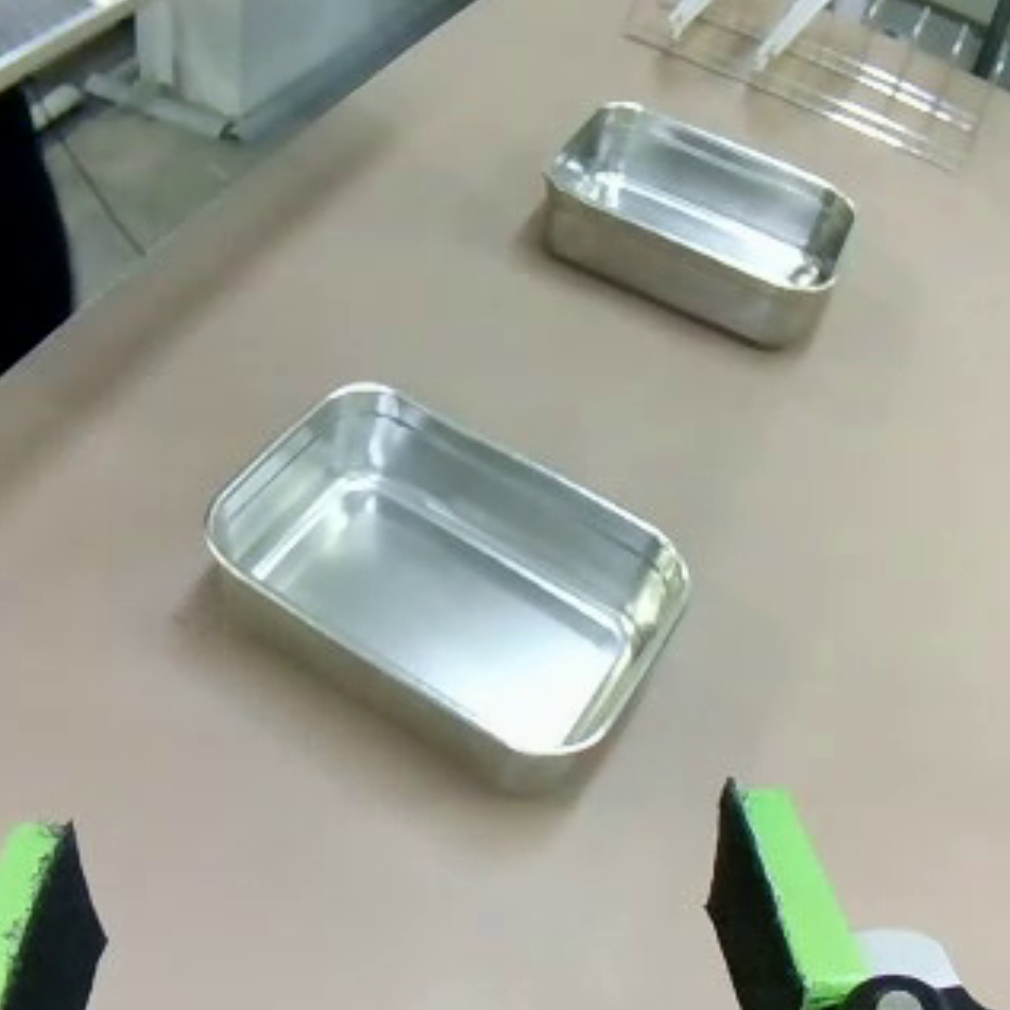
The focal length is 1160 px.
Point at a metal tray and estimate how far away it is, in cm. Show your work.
Pixel: (463, 587)
Opposite edges: (265, 454), (633, 694)
Size in the image = √((633 − 265)² + (694 − 454)²) = 439 px
Real size ≈ 19.3 cm
Distance = focal length × real size / size in the image = 1160 × 19.3 / 439 = 51.0 cm
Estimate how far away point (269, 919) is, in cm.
41.9
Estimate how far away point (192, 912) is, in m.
0.416
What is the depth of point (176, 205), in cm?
213.7
